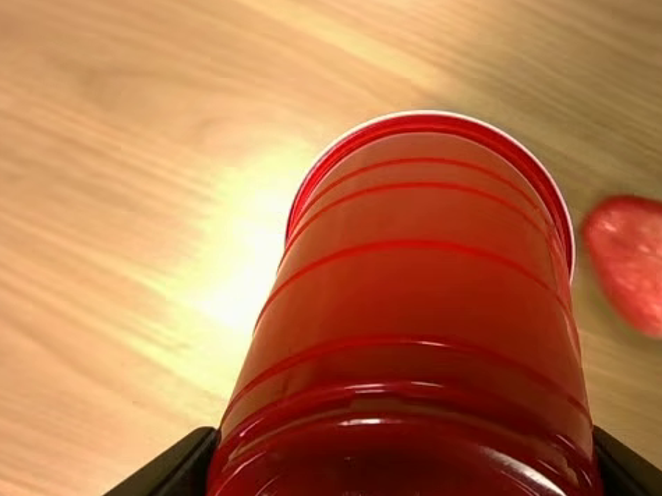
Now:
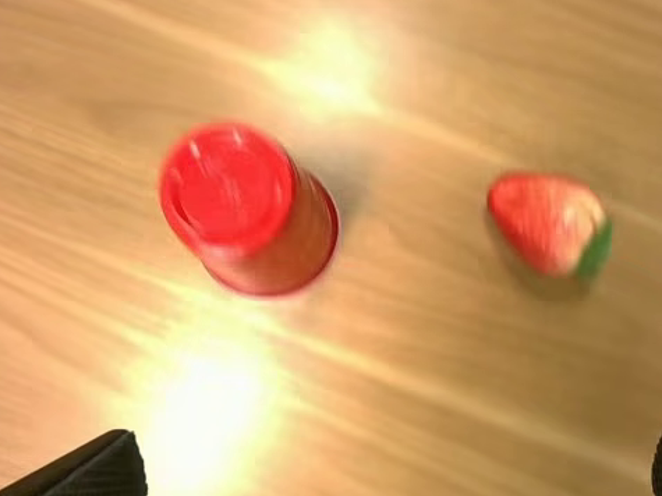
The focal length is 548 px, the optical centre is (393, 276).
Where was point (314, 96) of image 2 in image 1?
[362, 67]
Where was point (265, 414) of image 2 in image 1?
hidden
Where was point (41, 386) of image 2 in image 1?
[62, 397]
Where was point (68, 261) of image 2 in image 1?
[75, 266]
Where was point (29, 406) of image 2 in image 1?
[54, 415]
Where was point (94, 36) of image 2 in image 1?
out of view
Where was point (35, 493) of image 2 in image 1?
on the gripper
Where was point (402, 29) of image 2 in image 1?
out of view
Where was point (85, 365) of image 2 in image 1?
[105, 379]
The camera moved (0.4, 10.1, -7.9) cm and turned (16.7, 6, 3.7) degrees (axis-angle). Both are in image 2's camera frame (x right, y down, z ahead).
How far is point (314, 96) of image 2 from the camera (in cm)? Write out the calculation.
Match in image 1: (362, 67)
Lens distortion: small
With the camera's turn undone = (362, 67) rotated by (-16.7, -6, -3.7) degrees = (300, 239)
Parallax in y = 239 - 96 = 143 px
Pixels from centre = 239 - 276 = -37 px
Depth = (focal length × move down - pixels from centre × move ahead) / parallax = (548 × 10.1 - (-37) × (-7.9)) / 143 = (5534.8 - 292.3) / 143 = 5242.5 / 143 = 36.7 cm
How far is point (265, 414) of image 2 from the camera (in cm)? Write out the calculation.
Match in image 1: hidden, so can't triangulate
Depth ≈ 35.0 cm
